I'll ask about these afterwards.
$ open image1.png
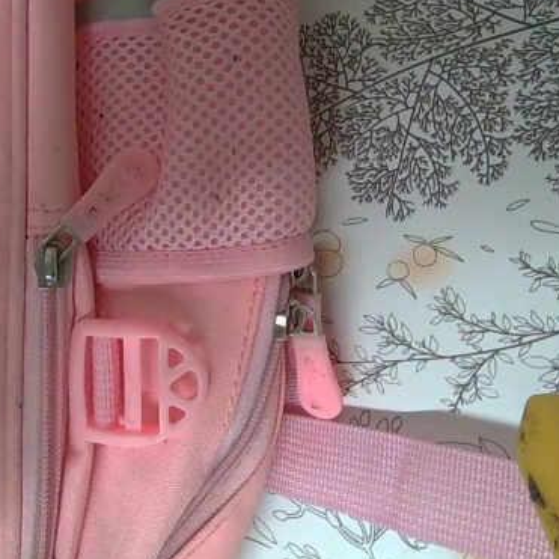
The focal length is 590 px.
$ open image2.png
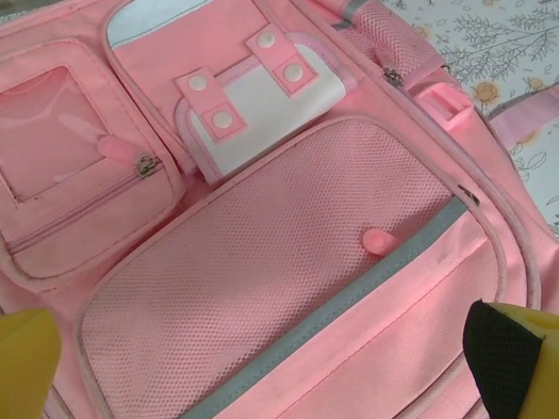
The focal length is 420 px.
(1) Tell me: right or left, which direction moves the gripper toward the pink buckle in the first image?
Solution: Left.
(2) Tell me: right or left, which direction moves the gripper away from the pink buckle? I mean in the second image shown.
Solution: Left.
